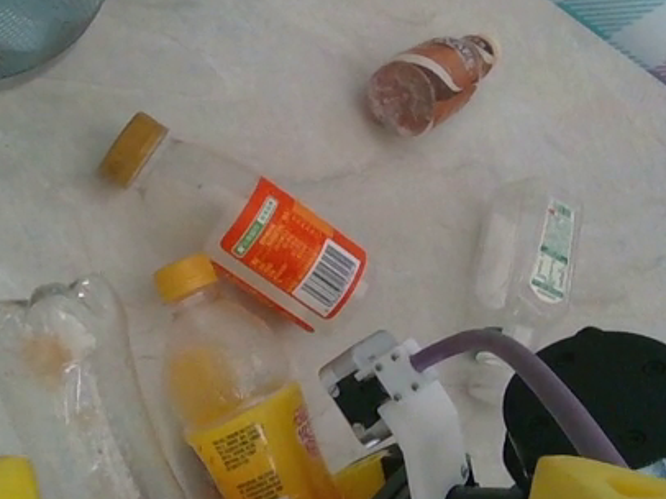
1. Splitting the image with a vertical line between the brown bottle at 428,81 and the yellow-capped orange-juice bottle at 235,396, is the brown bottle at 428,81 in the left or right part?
right
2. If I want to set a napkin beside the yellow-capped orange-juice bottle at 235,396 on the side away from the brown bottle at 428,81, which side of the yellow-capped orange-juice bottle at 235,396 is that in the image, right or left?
left
